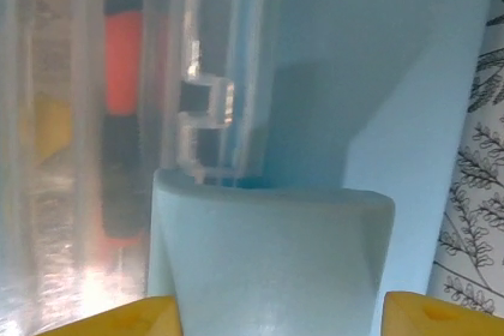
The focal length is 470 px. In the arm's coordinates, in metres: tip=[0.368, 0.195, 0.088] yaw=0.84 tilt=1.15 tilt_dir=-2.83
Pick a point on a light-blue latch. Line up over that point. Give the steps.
Light-blue latch: at (271, 294)
Where the gripper would land: (292, 313)
Error right in the picture ≈ -0.003 m
Error up in the picture ≈ 0.003 m
Picture right, in the arm's axes = (cos(yaw), sin(yaw)) = (cos(0.84), sin(0.84)) = (0.667, 0.745)
Picture up, in the arm's axes = (-sin(yaw), cos(yaw)) = (-0.745, 0.667)
Move = error right × picture right + error up × picture up = -0.003 × (0.667, 0.745) + 0.003 × (-0.745, 0.667) = (-0.004, 0.000) m
Target = tip + move = (0.368, 0.195) + (-0.004, 0.000) = (0.364, 0.195) m
Length of the move = √((-0.004)² + 0.000²) = 0.004 m
Lined up already (within 0.02 m)? 0.004 < 0.02, so yes
